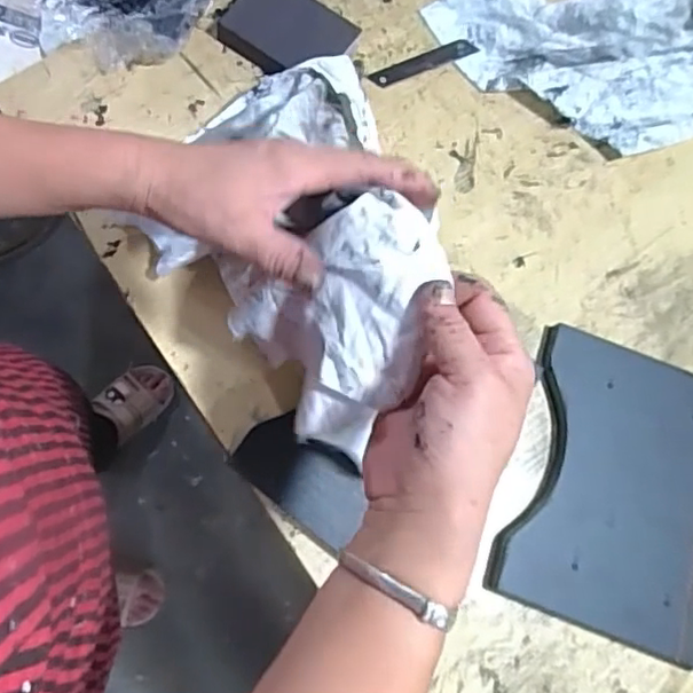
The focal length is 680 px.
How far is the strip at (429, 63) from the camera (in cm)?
58.4
